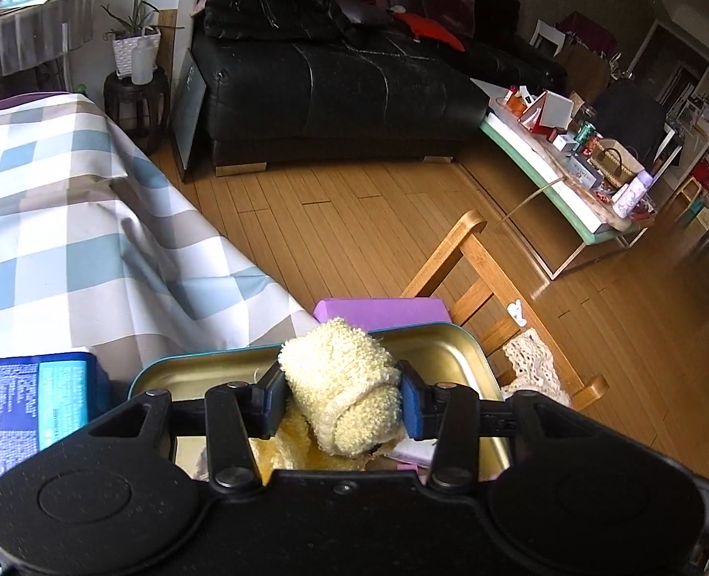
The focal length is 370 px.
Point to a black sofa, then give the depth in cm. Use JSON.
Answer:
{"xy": [332, 88], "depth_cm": 87.8}

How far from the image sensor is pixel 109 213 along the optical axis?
0.342m

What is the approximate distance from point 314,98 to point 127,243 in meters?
0.715

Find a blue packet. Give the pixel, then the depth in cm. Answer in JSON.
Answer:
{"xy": [40, 400], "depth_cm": 16.5}

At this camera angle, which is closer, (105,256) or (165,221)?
(105,256)

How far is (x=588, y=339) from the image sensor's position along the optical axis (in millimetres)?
1068

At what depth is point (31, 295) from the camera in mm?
252

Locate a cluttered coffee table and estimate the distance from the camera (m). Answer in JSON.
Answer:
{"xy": [565, 182], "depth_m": 1.042}

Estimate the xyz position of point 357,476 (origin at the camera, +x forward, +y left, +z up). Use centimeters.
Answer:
(6.1, -0.1, -3.4)

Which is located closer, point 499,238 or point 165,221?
point 165,221

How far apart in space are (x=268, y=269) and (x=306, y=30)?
73.8 cm

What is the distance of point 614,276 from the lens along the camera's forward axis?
4.516 feet

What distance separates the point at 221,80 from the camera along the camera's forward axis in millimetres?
731

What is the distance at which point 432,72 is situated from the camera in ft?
3.529

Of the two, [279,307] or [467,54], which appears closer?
[279,307]

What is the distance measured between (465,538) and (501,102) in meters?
1.728

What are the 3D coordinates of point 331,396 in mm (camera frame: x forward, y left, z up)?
(121, 8, -36)

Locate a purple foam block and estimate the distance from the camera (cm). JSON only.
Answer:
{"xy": [382, 311], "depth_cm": 36.8}

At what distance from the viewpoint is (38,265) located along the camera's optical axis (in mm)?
271

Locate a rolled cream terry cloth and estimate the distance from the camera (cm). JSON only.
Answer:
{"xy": [342, 385], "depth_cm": 12.0}

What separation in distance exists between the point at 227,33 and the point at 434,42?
1264 millimetres

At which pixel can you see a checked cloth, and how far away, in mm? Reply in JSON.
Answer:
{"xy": [70, 237], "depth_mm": 303}

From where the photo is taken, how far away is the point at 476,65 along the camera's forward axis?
178.2 centimetres
